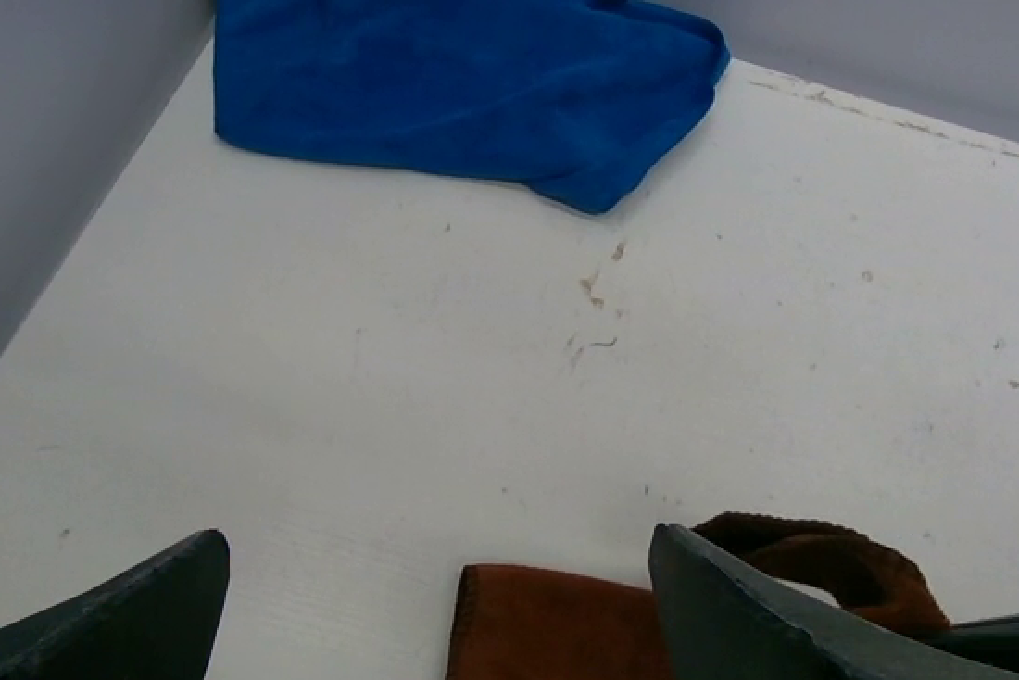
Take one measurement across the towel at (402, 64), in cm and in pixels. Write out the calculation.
True span ≈ 33.1 cm
Opposite edges: (216, 31), (698, 119)
Span in the image = √((698 - 216)² + (119 - 31)²) = 490 px
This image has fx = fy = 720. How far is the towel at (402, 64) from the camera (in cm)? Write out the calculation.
Depth = focal length × true span / span in the image = 720 × 33.1 / 490 = 48.6 cm
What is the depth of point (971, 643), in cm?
16.0
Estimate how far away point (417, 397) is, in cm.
40.0
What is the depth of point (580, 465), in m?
0.393
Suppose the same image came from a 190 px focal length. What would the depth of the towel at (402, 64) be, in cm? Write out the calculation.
Depth = focal length × true span / span in the image = 190 × 33.1 / 490 = 12.8 cm
